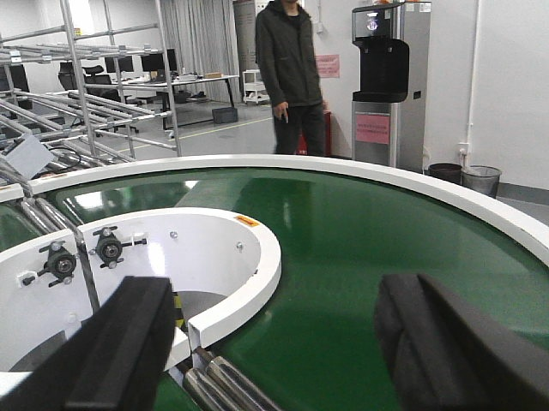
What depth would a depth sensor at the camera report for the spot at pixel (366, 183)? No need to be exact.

1.3 metres

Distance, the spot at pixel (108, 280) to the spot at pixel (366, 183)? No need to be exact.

0.8 metres

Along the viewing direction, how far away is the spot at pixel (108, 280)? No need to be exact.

1.1 metres

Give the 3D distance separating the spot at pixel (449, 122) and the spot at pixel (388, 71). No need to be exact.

0.6 metres

